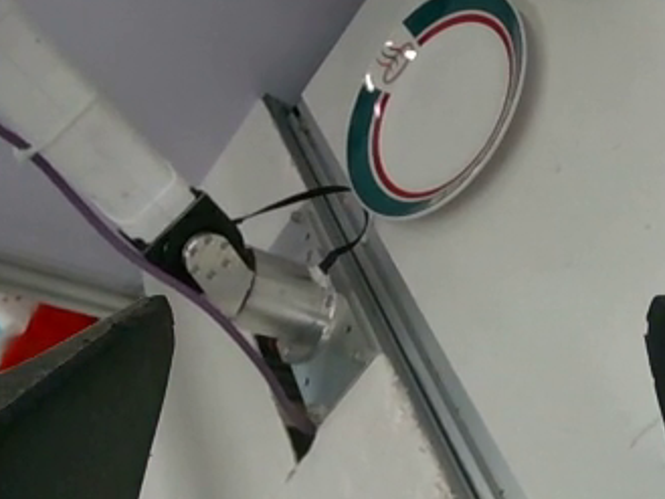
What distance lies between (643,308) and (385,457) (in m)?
0.219

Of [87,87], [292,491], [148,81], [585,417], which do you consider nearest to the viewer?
[585,417]

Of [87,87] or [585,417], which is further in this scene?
[87,87]

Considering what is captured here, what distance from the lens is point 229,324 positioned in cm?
61.6

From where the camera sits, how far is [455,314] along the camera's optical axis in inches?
21.49

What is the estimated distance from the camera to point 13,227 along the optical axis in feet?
2.935

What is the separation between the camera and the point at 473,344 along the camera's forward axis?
0.522 m

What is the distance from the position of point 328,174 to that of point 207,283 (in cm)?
20.2

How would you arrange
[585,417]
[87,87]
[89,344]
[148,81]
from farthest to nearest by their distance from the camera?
[148,81] → [87,87] → [585,417] → [89,344]

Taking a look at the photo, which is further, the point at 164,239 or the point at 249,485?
the point at 249,485

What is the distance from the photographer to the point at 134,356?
13.3cm

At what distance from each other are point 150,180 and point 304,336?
7.09 inches

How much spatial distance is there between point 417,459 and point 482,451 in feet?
0.175

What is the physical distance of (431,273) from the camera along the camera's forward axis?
57.8cm

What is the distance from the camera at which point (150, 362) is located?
141 millimetres

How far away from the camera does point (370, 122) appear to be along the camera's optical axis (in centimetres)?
68.2

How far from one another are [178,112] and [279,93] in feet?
0.359

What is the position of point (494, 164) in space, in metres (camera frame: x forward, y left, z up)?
(0.557, -0.115, 0.061)

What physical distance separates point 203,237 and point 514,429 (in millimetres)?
248

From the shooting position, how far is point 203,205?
569 millimetres

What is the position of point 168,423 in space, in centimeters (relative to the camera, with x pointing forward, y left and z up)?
(83.2, 16.2, -17.2)

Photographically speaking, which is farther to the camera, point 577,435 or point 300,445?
point 300,445

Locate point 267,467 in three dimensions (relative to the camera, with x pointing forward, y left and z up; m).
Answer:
(0.670, 0.051, -0.176)
